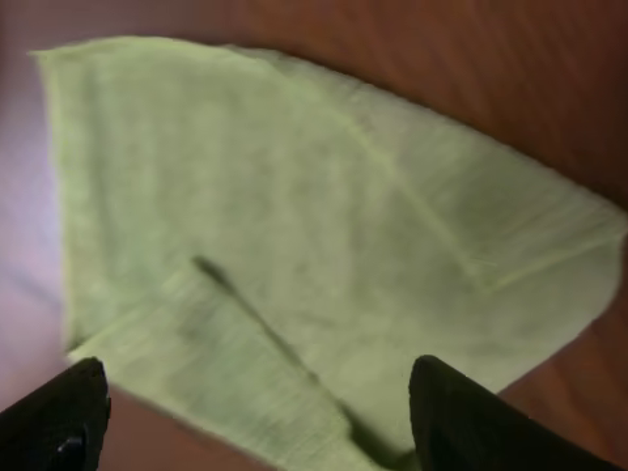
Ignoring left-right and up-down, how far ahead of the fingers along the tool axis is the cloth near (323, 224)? Approx. 14.1 cm.
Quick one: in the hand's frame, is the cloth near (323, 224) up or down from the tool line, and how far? 2.0 cm down.
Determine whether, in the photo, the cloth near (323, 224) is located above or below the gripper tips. Above.
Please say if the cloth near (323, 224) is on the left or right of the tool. Right.
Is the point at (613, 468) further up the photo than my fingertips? No.
